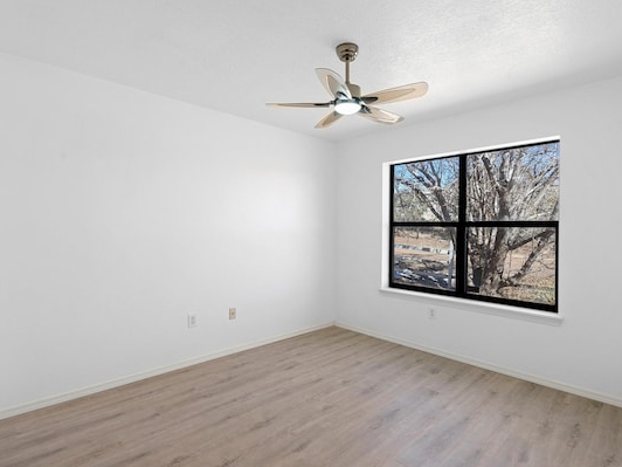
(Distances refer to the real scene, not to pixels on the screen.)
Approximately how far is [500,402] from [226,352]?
2509 millimetres

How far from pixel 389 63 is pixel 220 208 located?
211 cm

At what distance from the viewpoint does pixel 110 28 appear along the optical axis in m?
2.26

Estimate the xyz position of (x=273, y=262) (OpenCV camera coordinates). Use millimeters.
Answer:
(-422, 329, 4233)

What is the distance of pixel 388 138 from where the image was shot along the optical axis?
4253 mm

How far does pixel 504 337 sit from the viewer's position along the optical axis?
10.8 ft

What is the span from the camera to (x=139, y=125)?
3.21m

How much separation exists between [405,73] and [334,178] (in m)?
2.27

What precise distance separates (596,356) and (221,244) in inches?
132

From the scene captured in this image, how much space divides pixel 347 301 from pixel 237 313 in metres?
1.50

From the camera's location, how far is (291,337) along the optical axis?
4.36 meters

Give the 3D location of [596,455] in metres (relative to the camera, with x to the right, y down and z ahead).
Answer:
(1.66, 1.29, 2.08)

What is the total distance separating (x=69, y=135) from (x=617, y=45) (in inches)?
149

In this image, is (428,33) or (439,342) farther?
(439,342)

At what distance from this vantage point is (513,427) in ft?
7.82

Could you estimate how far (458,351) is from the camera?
3612 mm

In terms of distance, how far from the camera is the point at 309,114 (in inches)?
146

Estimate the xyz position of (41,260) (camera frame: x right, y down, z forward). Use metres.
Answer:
(-1.91, 0.19, 2.75)

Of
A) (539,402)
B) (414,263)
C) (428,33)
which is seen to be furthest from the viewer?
(414,263)

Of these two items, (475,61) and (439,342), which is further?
(439,342)

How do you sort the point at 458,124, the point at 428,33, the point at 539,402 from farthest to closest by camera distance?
the point at 458,124 → the point at 539,402 → the point at 428,33

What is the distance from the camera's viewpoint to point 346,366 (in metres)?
3.46

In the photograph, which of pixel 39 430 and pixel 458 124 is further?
pixel 458 124
